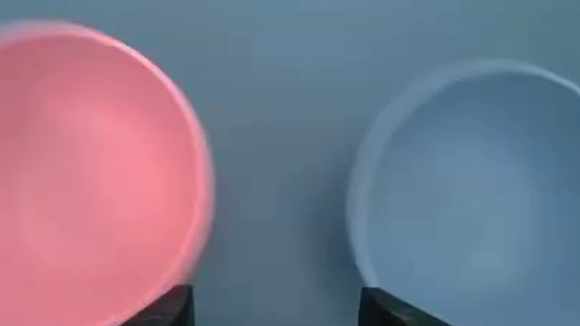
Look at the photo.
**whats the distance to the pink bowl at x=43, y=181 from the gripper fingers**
21.0 cm

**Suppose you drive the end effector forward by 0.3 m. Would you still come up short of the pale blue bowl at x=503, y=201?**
nope

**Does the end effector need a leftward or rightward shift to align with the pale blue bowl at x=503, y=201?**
right

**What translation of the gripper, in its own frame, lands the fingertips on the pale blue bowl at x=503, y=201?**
17.0 cm right, then 3.6 cm down, then 19.9 cm forward

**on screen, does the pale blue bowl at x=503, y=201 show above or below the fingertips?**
above

